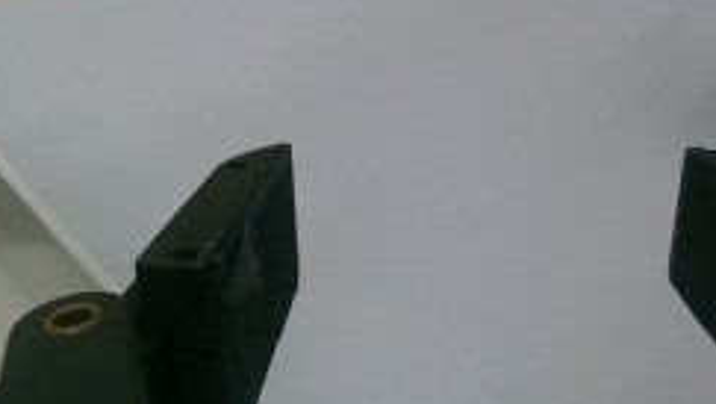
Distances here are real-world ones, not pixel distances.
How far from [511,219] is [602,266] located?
0.047m

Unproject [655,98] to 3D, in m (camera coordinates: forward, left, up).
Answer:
(0.364, -0.178, 0.062)

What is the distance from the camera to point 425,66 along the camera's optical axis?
0.353 meters

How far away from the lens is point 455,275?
276 mm

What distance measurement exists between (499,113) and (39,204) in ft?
0.796

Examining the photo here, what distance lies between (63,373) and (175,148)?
0.798 feet

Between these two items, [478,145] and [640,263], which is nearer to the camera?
[640,263]

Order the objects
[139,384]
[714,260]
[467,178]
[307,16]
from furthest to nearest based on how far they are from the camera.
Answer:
[307,16], [467,178], [714,260], [139,384]

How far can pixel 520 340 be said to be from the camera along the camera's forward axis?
0.856 ft

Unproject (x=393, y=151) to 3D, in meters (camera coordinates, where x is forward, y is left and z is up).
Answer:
(0.314, -0.018, 0.025)

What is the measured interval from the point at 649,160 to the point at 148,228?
254 mm

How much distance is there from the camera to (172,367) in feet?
0.247

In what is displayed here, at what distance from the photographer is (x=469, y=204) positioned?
0.983 feet

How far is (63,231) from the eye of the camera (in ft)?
0.500

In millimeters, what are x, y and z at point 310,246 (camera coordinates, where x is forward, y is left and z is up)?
(276, 19, -19)

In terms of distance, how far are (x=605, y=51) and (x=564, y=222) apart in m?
0.145

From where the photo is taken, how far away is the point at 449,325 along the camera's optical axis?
0.261 meters

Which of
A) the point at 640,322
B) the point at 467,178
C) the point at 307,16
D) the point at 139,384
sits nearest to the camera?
the point at 139,384

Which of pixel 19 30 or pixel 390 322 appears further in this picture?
pixel 19 30

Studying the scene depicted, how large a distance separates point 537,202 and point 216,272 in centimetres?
25.5

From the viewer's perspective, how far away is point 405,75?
347 mm

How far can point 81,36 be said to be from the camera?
0.332 metres
